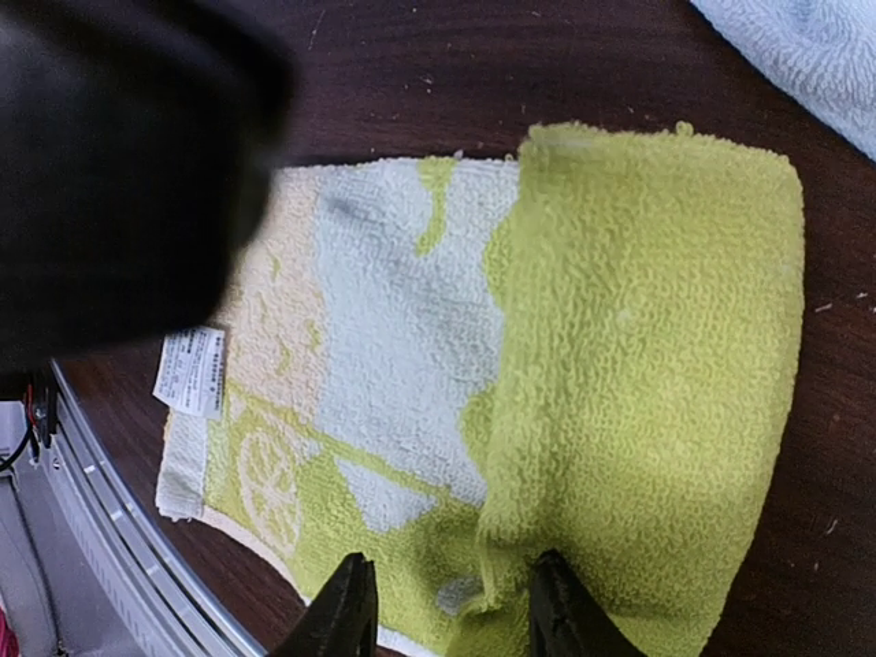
need to line the fingers up with the white care label, which way, left or right? Reply in plain English.

Relative to my fingers, the white care label is on my left.

How far should I advance the hand so its fingertips are level with the white care label? Reply in plain English.

The remaining forward travel before the fingers are even with the white care label is 0.062 meters.

In the wrist camera, up or down from the end effector centerline, how far is the white care label? Reply in plain English.

In the eye-in-hand camera, the up/down gap between the gripper's aim and the white care label is 0.010 meters up.

